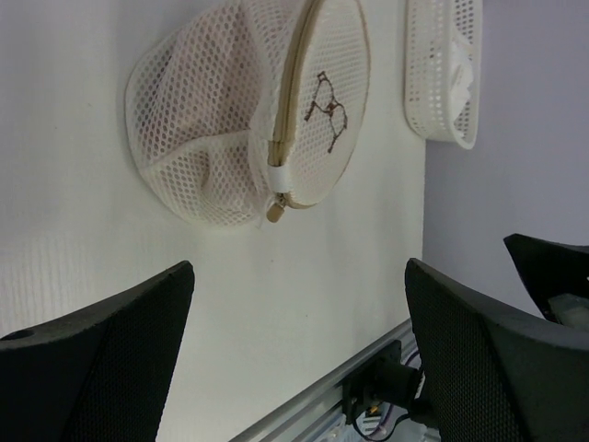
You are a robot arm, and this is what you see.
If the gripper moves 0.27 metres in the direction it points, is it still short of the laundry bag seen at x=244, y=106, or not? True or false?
false
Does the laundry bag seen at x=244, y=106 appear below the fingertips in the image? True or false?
false
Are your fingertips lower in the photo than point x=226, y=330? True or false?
false
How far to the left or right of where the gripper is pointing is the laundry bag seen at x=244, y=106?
0.037 metres to the left
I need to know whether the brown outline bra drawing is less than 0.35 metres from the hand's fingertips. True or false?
true
